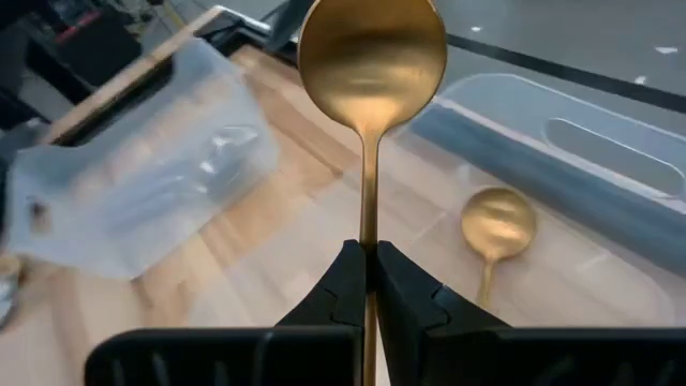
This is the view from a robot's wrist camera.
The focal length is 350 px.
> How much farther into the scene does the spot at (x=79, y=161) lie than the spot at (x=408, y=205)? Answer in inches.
4.6 in more distance.
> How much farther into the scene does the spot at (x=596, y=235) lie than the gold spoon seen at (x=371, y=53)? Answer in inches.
3.4 in more distance.
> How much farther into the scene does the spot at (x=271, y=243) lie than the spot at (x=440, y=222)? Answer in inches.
1.4 in more distance.
